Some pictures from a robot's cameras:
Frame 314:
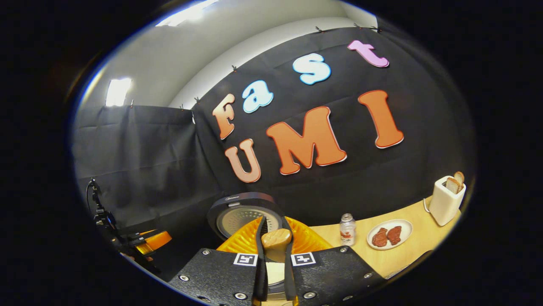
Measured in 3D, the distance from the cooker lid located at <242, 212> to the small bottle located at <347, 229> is 37cm.
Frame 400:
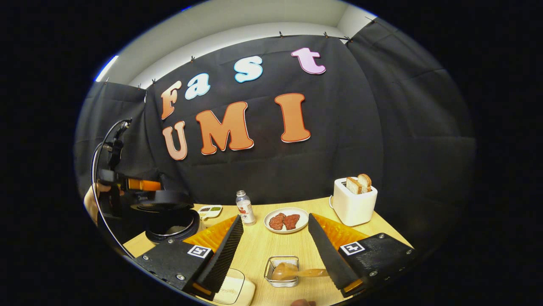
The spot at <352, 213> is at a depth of 37cm.
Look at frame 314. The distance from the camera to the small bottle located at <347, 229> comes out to 36cm.
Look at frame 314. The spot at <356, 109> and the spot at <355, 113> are 2cm apart.
